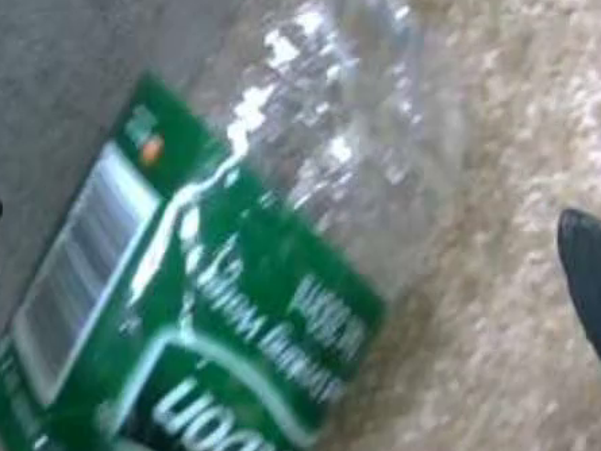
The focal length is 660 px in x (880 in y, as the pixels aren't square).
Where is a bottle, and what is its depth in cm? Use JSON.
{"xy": [250, 219], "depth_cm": 10.4}
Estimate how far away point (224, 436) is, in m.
0.106
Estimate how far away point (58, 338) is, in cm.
11.0
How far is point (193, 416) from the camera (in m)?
0.105
